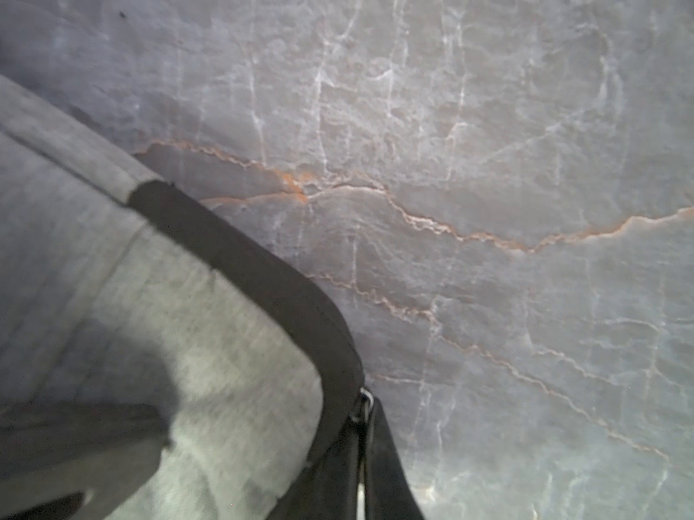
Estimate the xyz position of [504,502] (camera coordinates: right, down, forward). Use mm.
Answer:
(55, 78, 100)

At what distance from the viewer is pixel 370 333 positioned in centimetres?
9.6

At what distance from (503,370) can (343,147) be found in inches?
3.38

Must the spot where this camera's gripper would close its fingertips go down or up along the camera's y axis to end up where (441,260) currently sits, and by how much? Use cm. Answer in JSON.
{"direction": "up", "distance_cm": 5.0}

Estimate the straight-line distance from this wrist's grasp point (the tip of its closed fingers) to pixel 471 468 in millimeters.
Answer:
44

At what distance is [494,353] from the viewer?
0.096 meters

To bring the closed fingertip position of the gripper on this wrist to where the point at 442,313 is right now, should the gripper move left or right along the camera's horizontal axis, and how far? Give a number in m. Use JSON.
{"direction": "right", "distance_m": 0.029}

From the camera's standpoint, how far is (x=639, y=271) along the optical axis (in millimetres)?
93

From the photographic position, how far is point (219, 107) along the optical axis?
0.296 ft

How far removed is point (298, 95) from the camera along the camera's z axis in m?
0.090

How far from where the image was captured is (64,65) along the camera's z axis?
9.0 cm

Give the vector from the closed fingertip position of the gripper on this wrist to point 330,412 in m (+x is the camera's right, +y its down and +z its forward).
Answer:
(-0.007, -0.008, -0.010)

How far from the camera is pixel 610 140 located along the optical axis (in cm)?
9.0

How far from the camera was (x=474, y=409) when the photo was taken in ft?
0.321

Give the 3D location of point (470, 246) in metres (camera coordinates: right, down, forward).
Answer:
(0.040, -0.004, 0.093)

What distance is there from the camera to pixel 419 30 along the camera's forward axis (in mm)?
88

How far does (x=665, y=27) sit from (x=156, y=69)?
157 millimetres

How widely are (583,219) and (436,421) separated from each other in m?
0.078

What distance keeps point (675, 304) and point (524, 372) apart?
0.178 feet

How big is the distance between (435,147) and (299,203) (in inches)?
1.81

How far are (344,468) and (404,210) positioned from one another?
0.224 ft

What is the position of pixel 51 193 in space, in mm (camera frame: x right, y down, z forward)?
(-79, -17, 80)
